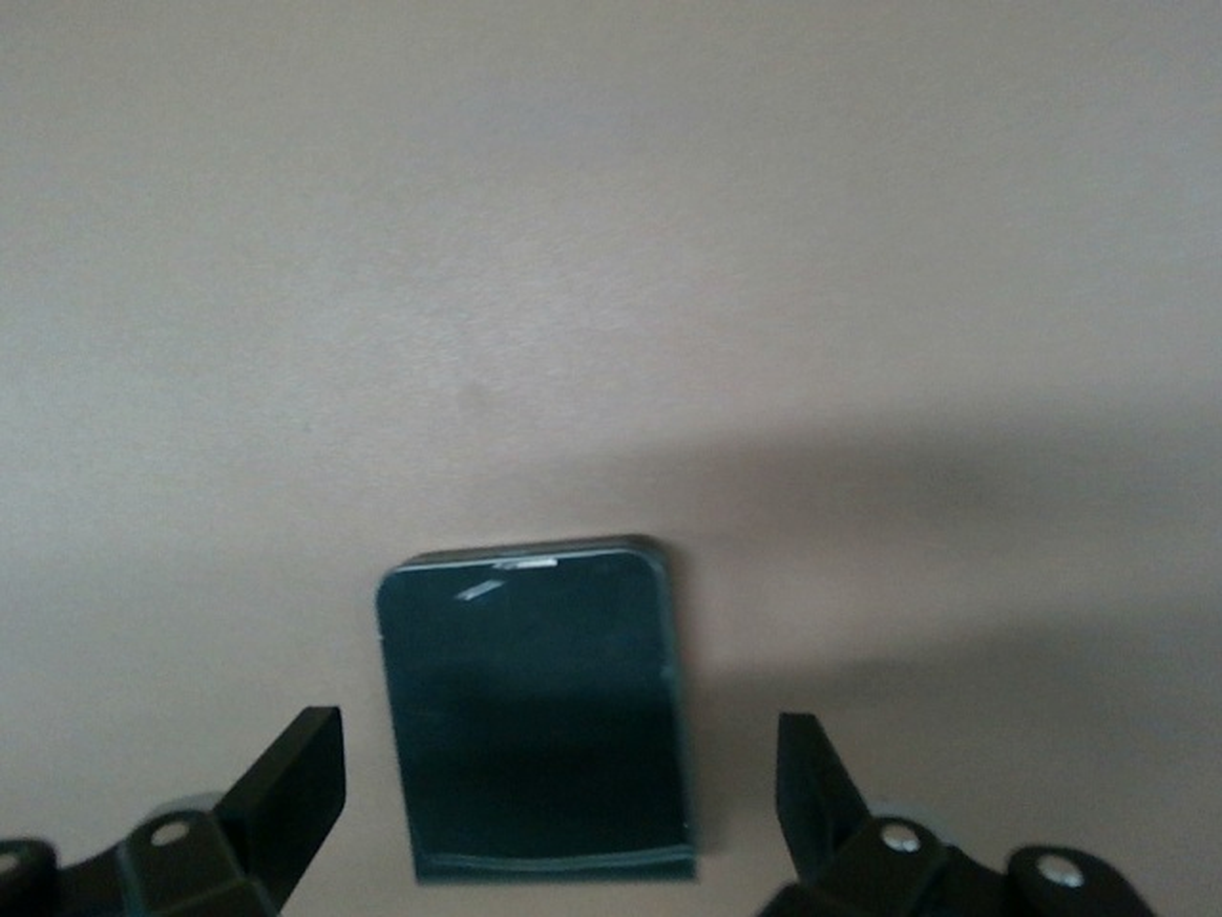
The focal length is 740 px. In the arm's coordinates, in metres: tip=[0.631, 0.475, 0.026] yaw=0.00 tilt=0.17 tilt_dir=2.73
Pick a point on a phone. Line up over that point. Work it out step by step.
Phone: at (537, 713)
Spot straight below the gripper: (581, 703)
Gap right in the picture ~ -0.011 m
Gap up in the picture ~ -0.003 m
Picture right, in the arm's axes = (cos(yaw), sin(yaw)) = (cos(0.00), sin(0.00)) = (1.000, 0.000)
Picture up, in the arm's axes = (-sin(yaw), cos(yaw)) = (0.000, 1.000)
Move = gap right * picture right + gap up * picture up = -0.011 * (1.000, 0.000) + (-0.003) * (0.000, 1.000) = (-0.011, -0.003) m
Goal = tip + move = (0.631, 0.475) + (-0.011, -0.003) = (0.620, 0.472) m
Distance to move = sqrt((-0.011)**2 + (-0.003)**2) = 0.011 m
Lined up before moving (within 0.02 m)? 0.011 < 0.02, so yes
